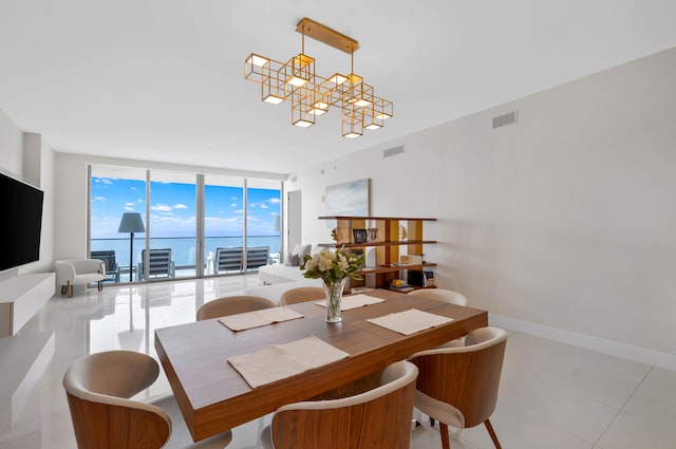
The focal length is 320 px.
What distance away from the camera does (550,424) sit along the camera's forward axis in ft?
6.96

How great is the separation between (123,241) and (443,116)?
7519mm

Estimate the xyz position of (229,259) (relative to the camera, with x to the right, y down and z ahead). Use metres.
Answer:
(-2.78, 0.89, 8.33)

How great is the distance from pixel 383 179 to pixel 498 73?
280 cm

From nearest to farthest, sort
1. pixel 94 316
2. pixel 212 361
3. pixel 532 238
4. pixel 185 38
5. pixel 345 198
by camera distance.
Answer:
pixel 212 361, pixel 185 38, pixel 532 238, pixel 94 316, pixel 345 198

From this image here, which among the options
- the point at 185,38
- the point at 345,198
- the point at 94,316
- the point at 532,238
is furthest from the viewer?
the point at 345,198

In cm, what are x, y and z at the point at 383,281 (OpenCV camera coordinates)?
(63, 78, 442)

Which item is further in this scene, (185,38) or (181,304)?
(181,304)

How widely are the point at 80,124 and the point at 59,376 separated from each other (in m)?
3.66

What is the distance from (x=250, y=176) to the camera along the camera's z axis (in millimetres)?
8469

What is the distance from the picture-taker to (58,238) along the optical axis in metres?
6.35

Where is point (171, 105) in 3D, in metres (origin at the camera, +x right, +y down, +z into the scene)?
(-2.06, -1.48, 4.02)

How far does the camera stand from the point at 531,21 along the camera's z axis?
2453 mm

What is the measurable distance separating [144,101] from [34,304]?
2723 mm

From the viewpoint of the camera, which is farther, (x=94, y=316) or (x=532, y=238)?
(x=94, y=316)

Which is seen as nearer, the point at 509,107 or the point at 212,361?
the point at 212,361

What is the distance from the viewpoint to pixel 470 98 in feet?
12.8

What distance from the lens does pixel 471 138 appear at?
4445mm

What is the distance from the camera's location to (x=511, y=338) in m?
3.72

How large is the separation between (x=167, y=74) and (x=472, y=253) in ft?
13.7

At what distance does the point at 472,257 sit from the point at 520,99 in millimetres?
2053

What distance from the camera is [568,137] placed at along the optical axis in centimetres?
354

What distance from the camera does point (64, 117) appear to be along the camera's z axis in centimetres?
448
